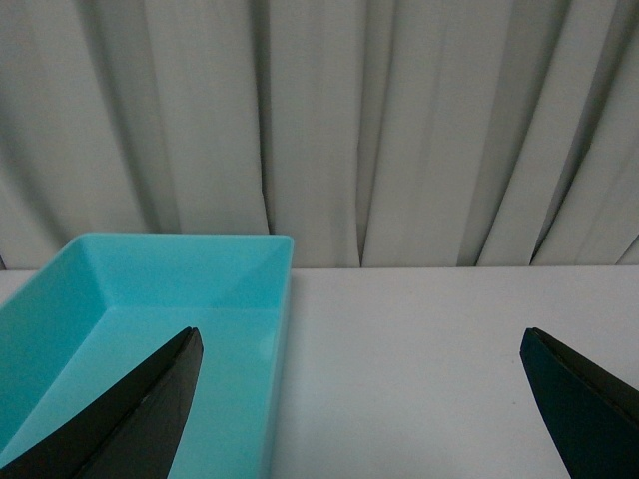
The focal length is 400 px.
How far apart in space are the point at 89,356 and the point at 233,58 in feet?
1.144

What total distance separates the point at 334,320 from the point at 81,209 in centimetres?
35.9

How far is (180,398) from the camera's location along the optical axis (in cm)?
8.7

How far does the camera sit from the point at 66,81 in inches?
15.79

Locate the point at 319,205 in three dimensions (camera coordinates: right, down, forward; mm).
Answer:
(0, -51, 505)

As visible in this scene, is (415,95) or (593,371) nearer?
(593,371)

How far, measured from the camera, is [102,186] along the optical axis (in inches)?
18.53

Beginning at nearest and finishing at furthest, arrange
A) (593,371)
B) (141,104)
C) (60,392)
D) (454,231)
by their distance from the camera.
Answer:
1. (593,371)
2. (60,392)
3. (141,104)
4. (454,231)

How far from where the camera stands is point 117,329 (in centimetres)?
45.9

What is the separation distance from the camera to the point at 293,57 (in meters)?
0.401

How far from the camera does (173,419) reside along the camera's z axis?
8.5cm

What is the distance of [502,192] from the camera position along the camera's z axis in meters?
0.515

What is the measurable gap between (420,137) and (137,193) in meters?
0.345

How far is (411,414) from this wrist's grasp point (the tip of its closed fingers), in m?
0.315

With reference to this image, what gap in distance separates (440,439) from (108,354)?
13.76 inches

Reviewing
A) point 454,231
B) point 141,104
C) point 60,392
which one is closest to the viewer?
point 60,392

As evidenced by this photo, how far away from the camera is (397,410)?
1.234 feet

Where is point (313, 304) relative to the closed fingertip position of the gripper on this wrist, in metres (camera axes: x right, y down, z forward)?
(-0.017, 0.053, 0.398)

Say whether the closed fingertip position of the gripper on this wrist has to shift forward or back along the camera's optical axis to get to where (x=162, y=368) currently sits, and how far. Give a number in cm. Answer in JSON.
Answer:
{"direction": "back", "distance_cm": 2.1}

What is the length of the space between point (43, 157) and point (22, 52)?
118 millimetres

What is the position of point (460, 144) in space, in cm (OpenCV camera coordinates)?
(16.3, -11.6, 45.6)

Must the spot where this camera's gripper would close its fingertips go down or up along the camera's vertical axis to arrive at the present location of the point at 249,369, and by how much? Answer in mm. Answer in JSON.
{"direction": "down", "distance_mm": 107}

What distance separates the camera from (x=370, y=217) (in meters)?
0.519

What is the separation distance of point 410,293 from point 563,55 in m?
0.311

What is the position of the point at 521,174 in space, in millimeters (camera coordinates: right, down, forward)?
(243, -85, 475)

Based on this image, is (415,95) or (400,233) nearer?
(415,95)

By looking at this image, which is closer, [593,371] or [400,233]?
[593,371]
